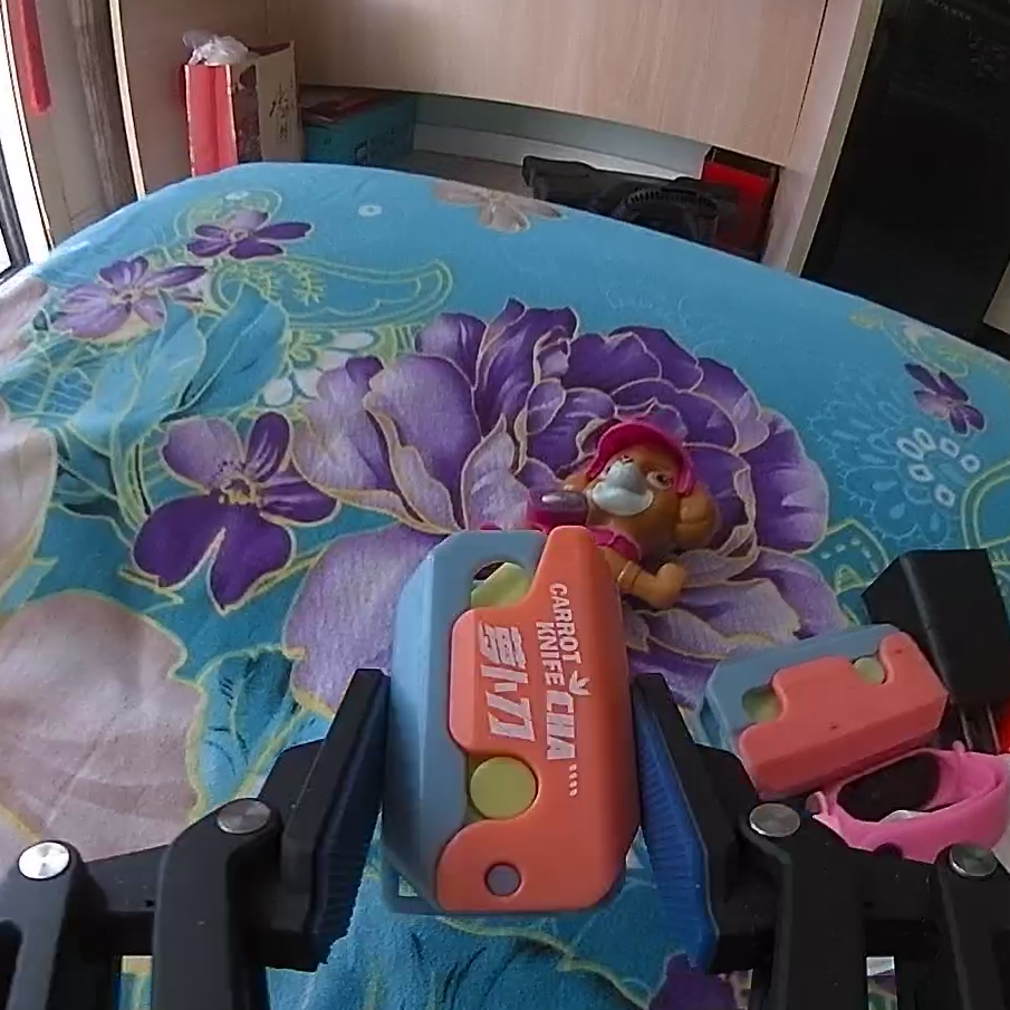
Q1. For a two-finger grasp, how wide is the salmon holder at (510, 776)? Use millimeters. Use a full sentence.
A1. To grasp the salmon holder at (510, 776), the gripper must open about 38 mm.

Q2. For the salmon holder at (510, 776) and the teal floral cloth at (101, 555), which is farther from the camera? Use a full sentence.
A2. Of the salmon holder at (510, 776) and the teal floral cloth at (101, 555), the more remote from the camera is the teal floral cloth.

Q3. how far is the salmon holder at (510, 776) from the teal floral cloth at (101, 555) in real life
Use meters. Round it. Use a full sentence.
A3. The real-world distance between the teal floral cloth at (101, 555) and the salmon holder at (510, 776) is approximately 0.16 m.

